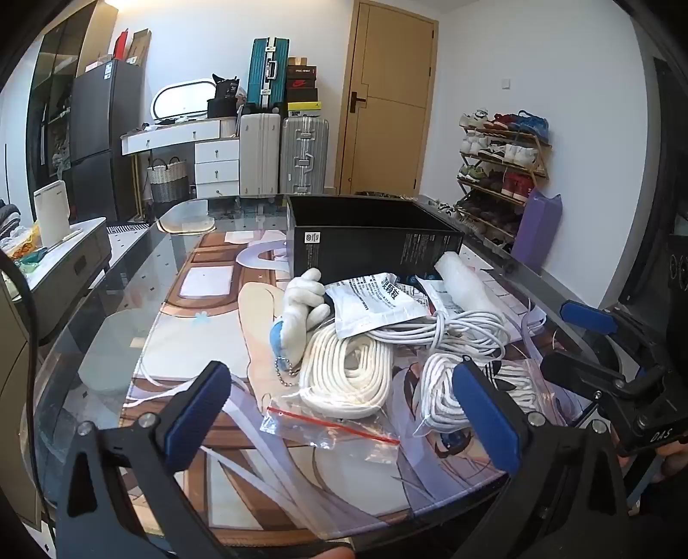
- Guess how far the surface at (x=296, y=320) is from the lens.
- 173 millimetres
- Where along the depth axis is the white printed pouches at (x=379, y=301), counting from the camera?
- 201 millimetres
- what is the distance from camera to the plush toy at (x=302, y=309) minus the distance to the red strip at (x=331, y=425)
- 58 millimetres
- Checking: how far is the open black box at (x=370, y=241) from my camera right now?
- 231 millimetres
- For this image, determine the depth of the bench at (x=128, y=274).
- 256 millimetres
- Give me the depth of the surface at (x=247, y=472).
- 107 millimetres
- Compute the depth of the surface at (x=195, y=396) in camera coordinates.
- 68 millimetres
